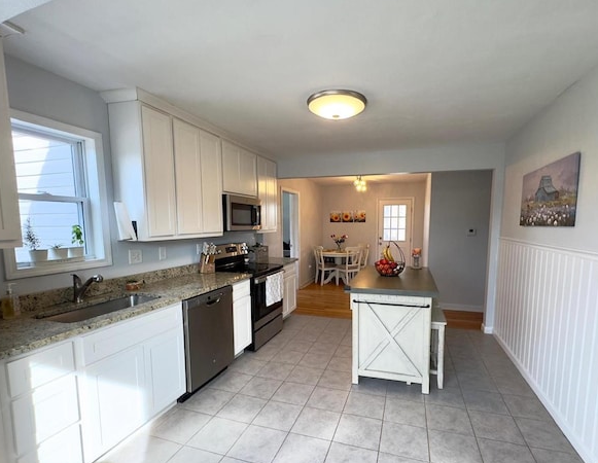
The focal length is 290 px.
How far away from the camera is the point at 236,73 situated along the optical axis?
6.15 ft

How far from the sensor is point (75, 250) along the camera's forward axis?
2.02 metres

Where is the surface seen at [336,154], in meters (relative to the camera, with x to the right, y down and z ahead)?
(0.53, -1.10, 4.16)

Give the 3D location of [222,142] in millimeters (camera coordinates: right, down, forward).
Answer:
(-823, -960, 3145)

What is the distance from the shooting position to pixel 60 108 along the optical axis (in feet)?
6.42

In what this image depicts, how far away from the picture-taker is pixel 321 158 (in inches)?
168

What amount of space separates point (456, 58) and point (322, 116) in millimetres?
998

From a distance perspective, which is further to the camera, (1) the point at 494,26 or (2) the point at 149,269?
(2) the point at 149,269

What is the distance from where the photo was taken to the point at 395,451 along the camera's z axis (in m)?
1.75

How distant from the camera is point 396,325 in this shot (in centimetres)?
236

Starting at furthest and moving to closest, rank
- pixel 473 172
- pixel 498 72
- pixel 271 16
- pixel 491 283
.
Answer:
pixel 473 172, pixel 491 283, pixel 498 72, pixel 271 16

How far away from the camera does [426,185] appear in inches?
242

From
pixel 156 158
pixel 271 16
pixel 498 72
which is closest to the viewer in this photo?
pixel 271 16

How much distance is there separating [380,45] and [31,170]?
7.50 ft

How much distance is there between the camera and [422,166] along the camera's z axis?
382 cm

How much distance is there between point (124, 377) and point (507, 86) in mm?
3188

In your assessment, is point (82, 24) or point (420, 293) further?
point (420, 293)

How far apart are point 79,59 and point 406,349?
302 centimetres

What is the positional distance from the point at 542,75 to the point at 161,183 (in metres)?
2.83

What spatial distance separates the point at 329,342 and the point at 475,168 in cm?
282

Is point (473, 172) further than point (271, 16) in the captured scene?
Yes

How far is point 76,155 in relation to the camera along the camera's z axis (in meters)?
2.14

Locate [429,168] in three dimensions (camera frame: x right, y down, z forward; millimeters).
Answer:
(1716, -826, 3797)
